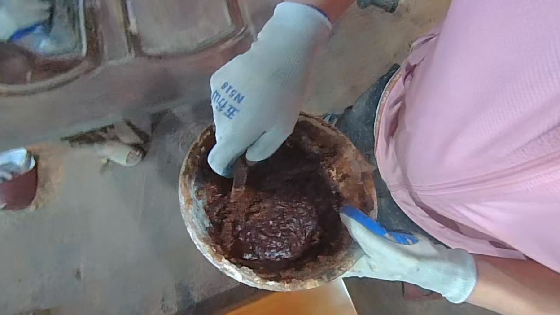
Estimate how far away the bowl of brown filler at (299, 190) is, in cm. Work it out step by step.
Opposite edges: (179, 201), (376, 201)
Real span ≈ 22.6 cm
Span in pixels = 376 - 179 = 197 px
Focal length ≈ 270 px
Depth = focal length × real span / span in pixels = 270 × 22.6 / 197 = 31.0 cm
